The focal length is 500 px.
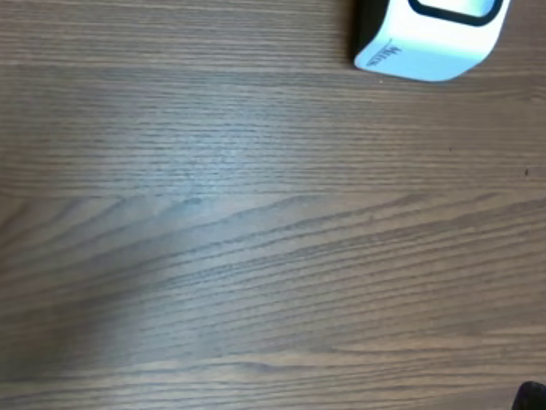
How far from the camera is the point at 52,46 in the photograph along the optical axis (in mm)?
331

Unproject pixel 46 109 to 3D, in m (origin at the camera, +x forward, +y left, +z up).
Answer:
(0.330, 0.153, 0.065)

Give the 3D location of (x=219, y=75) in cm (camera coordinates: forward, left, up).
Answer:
(36.6, 4.0, 9.4)

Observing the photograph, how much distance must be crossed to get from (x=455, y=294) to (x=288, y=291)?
0.488ft

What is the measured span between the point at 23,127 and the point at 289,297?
0.225m

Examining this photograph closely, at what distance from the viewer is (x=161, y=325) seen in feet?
1.155

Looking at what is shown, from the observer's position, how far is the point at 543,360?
45.5cm

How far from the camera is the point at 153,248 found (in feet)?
1.151

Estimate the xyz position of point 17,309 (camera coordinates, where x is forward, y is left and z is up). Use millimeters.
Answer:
(323, 174, -71)

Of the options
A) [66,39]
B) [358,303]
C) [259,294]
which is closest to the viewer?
[66,39]

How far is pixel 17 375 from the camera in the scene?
0.322 m

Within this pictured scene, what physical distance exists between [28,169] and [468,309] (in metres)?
0.366

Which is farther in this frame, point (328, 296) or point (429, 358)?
point (429, 358)

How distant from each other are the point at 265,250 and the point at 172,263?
7.1 centimetres

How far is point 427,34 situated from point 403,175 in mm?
111

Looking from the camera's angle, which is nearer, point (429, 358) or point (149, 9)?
point (149, 9)

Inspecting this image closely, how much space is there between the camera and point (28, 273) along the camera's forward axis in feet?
1.066

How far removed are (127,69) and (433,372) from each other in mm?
343

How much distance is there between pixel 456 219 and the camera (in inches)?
16.75

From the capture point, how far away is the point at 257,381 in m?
0.374

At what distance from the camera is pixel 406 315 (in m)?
0.412

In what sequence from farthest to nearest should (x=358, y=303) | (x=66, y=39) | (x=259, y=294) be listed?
(x=358, y=303)
(x=259, y=294)
(x=66, y=39)

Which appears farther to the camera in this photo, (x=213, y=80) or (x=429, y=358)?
(x=429, y=358)
